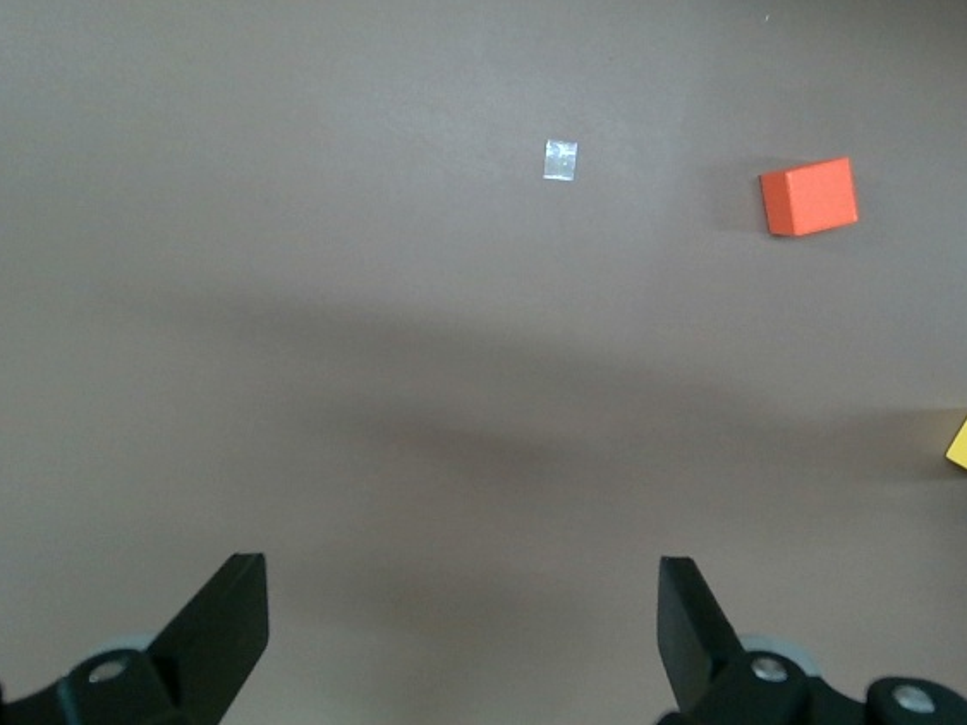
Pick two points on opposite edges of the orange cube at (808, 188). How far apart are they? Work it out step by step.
Real span ≈ 5.0 cm
Opposite edges: (803, 165), (817, 230)
Apparent span = sqrt((817 - 803)^2 + (230 - 165)^2) = 66 px
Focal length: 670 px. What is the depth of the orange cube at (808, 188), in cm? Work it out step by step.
Distance = focal length * real span / apparent span = 670 * 5.0 / 66 = 50.8 cm
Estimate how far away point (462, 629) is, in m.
0.598
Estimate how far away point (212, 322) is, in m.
0.545
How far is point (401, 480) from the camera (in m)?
0.573
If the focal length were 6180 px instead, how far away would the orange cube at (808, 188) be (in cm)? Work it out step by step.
Distance = focal length * real span / apparent span = 6180 * 5.0 / 66 = 468.2 cm
